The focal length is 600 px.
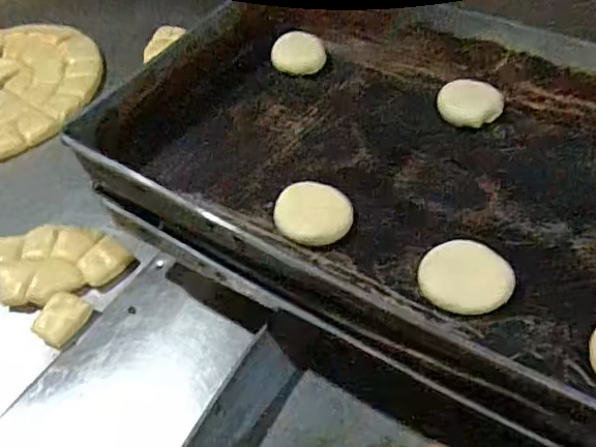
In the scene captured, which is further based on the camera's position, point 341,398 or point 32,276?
point 32,276

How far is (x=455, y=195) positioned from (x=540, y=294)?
12.5cm

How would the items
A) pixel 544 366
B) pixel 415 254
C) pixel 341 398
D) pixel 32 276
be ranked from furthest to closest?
pixel 32 276
pixel 341 398
pixel 415 254
pixel 544 366

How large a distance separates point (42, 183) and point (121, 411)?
0.39 m

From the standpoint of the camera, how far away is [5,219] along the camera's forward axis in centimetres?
83.8

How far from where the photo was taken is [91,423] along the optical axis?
607 mm

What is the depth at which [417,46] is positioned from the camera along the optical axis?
70.0 centimetres

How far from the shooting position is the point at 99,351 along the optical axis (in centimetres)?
64.9

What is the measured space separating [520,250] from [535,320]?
75 mm

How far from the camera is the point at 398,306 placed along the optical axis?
18.92 inches

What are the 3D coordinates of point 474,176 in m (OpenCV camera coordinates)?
(0.171, -0.046, 0.578)

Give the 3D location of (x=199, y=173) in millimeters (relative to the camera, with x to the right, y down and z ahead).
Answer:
(-97, -49, 589)

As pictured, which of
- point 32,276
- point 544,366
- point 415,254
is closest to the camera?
point 544,366

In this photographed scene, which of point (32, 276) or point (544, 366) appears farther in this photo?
point (32, 276)

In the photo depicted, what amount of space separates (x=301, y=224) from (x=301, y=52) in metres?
0.26

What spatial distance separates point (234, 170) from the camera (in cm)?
59.9

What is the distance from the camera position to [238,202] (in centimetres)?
56.7

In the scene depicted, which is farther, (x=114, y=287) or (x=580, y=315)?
(x=114, y=287)

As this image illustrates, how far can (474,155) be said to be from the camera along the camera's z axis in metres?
0.60

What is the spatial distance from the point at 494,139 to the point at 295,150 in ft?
0.67

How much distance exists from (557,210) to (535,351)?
0.16 metres

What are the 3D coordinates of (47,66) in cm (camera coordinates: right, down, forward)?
(-39.2, -24.5, 94.5)

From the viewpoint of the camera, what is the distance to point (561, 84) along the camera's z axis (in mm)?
629
